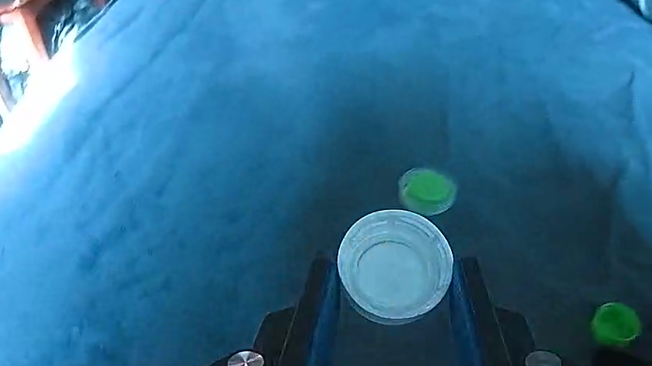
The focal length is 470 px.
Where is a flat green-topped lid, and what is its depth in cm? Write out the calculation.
Pixel: (428, 189)
Edge pixels: (398, 182), (455, 201)
Size in pixels = √((455 − 398)² + (201 − 182)²) = 60 px
Real size ≈ 4.2 cm
Depth = focal length × real size ÷ size in pixels = 470 × 4.2 ÷ 60 = 32.9 cm
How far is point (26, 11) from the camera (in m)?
0.808
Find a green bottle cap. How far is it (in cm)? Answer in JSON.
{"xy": [616, 323], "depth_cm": 24.7}
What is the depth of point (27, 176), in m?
0.297
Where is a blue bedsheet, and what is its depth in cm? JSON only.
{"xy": [235, 96], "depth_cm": 38.9}
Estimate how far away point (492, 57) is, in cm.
47.1
